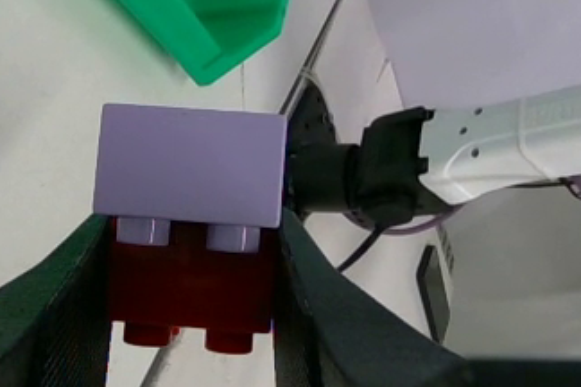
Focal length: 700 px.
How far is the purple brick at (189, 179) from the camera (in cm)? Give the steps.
True size ≈ 3.2 cm
Edge pixels: (95, 173), (283, 185)
Size in the image = √((283 − 95)² + (185 − 173)²) = 188 px
Depth = focal length × true size / size in the image = 700 × 3.2 / 188 = 11.9 cm
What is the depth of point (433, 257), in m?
1.023
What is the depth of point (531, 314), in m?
1.247
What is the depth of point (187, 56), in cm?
47.4
